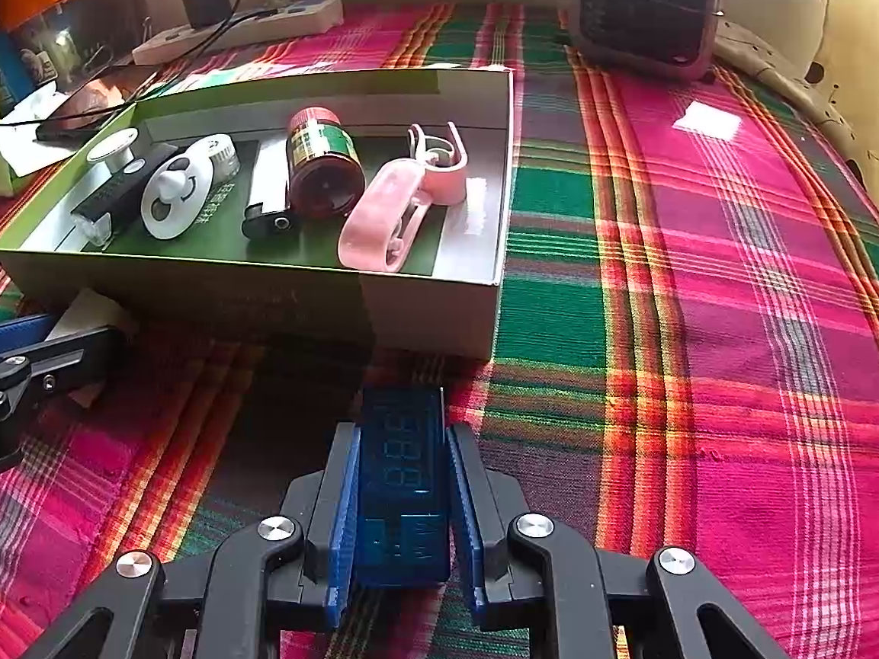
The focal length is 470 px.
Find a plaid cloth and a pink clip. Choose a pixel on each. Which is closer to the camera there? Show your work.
Plaid cloth: pixel (720, 367), depth ≈ 13.3 cm
Pink clip: pixel (382, 226), depth ≈ 15.8 cm
Comparison: 13.3 < 15.8
Closer to the camera: plaid cloth
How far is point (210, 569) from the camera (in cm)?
6.6
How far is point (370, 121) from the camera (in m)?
0.240
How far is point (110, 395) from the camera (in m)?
0.153
